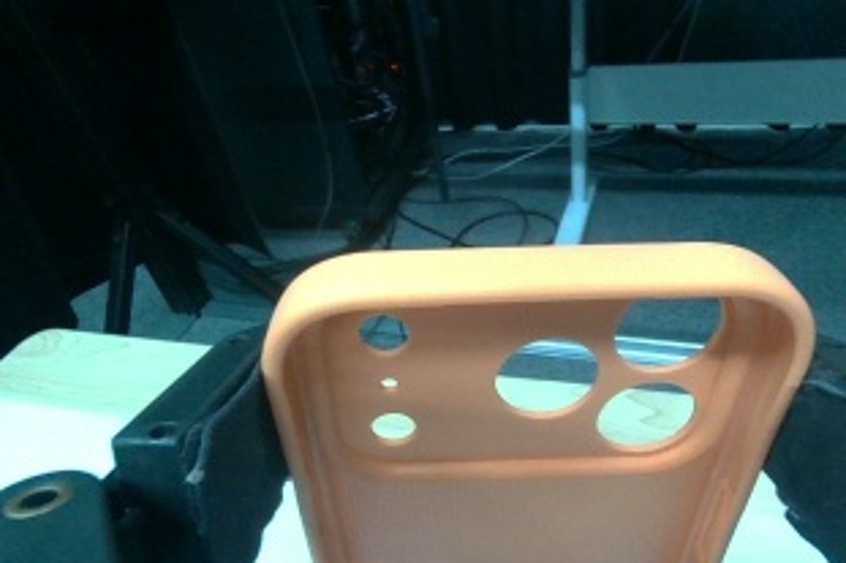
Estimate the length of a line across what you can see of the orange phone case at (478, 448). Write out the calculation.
Physical size ≈ 6.9 cm
Edges: (284, 448), (768, 448)
Size in the image = 768 − 284 = 484 px
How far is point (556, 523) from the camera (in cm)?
9.9
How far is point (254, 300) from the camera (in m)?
1.55
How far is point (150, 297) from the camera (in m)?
1.61
